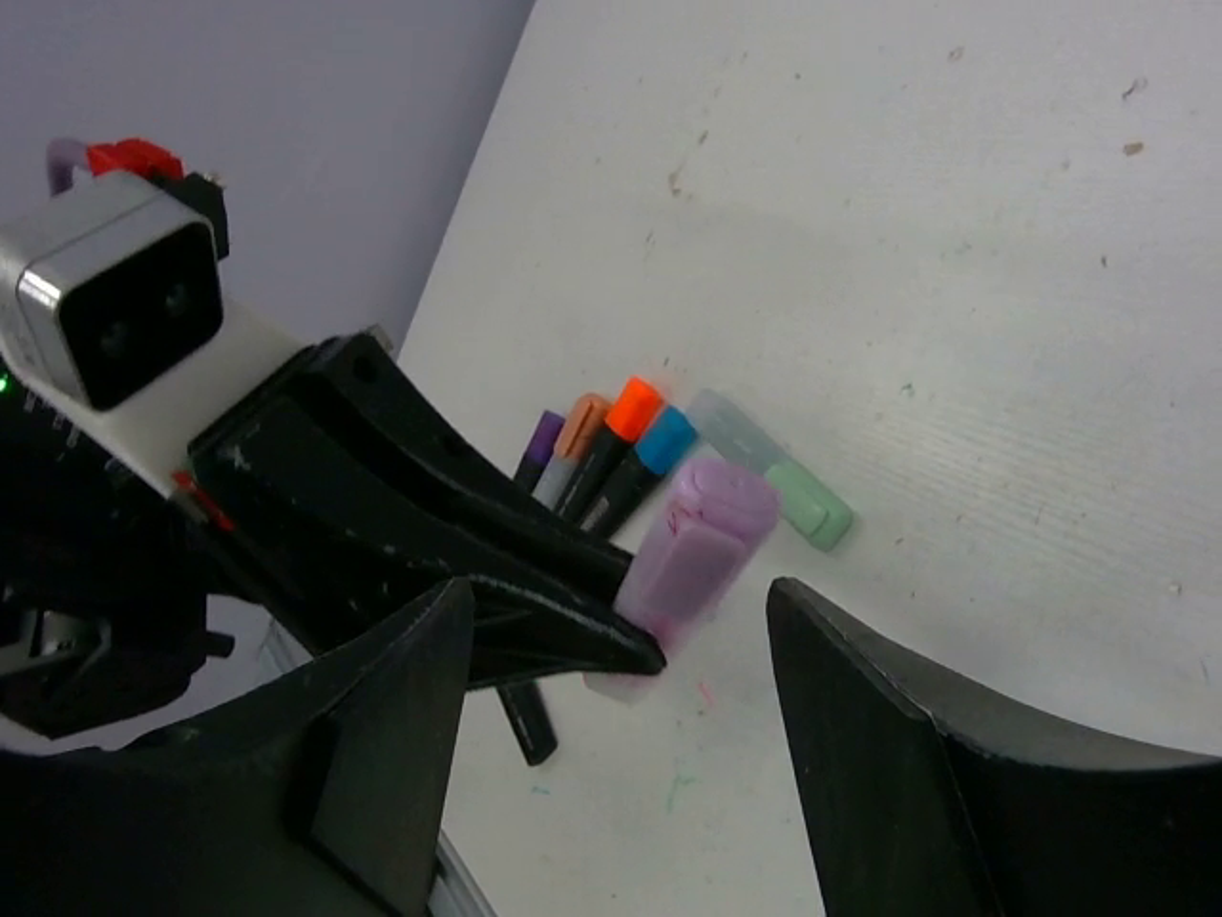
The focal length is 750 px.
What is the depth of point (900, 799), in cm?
7.8
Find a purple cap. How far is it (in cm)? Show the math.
Position in the image: (548, 425)
Edges: (535, 460), (555, 413)
Apparent size = √((555 − 535)² + (460 − 413)²) = 51 px
Real size ≈ 3.4 cm
Distance = focal length × real size / apparent size = 750 × 3.4 / 51 = 50.0 cm
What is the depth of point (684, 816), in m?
0.372
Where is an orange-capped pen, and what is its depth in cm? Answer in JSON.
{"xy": [638, 402], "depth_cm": 44.5}
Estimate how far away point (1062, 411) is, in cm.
29.0
